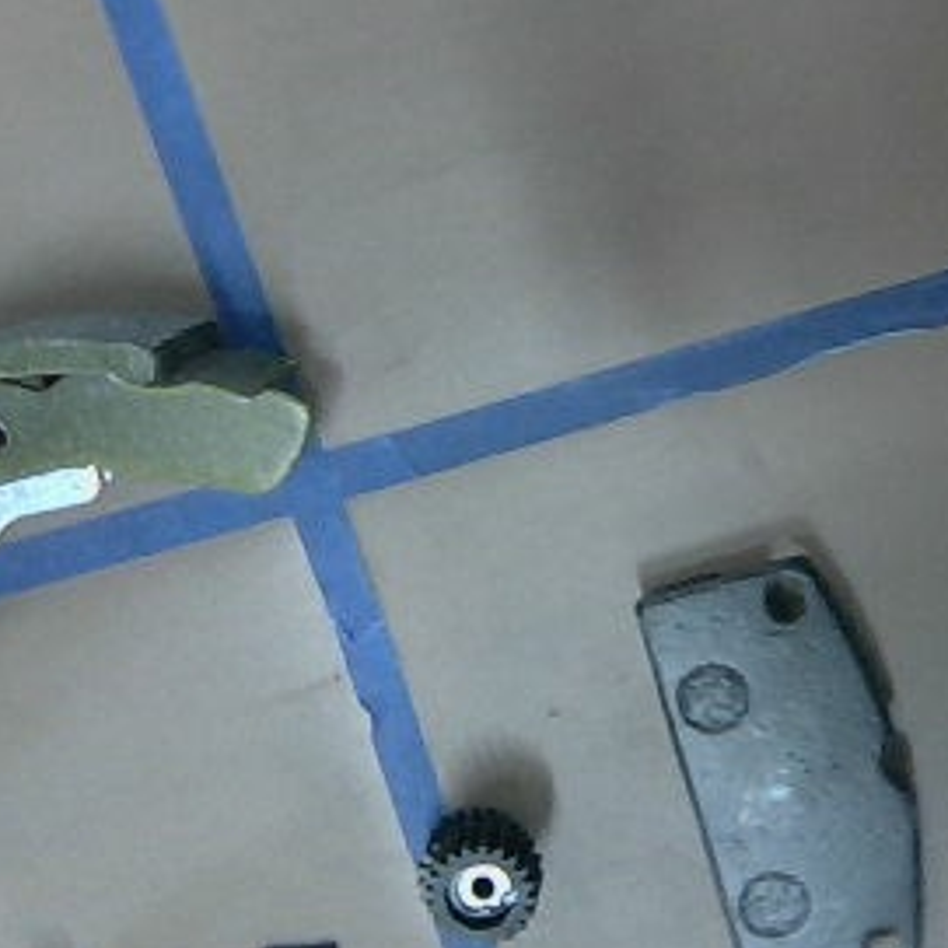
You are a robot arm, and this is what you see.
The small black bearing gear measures 23 mm across.
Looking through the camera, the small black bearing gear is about 306 mm away.
